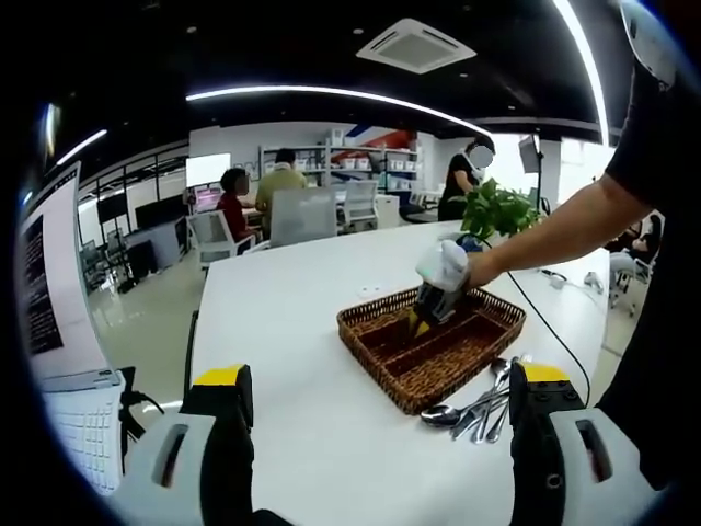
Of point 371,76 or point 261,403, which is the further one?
point 371,76

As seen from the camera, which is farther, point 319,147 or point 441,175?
point 441,175

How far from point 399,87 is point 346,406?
451.7cm

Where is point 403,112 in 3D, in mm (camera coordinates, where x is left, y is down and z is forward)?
(-775, -3832, 4693)

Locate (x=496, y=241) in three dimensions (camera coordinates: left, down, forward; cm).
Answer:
(-51.8, -10.9, 85.2)

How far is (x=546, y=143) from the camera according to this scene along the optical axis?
3.663 metres

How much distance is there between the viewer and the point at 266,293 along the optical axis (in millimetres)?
621

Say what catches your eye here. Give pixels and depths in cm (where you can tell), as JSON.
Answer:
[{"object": "green plant", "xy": [498, 209], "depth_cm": 75.7}, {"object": "white table", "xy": [296, 318], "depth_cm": 51.6}, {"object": "black cable", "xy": [549, 323]}, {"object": "laptop", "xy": [67, 416]}]

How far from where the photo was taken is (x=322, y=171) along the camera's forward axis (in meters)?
4.680

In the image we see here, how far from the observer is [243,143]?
3688 mm

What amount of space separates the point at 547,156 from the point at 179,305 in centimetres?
716.3

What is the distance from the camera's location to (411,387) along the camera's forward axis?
0.335 metres

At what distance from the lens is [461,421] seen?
0.264 meters

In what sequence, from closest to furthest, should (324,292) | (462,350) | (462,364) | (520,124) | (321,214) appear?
(462,364) → (462,350) → (324,292) → (321,214) → (520,124)

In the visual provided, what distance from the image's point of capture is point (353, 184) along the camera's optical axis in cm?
288.6

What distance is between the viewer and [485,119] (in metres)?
4.234

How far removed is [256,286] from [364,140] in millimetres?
5279

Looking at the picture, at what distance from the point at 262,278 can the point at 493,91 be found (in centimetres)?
442.5
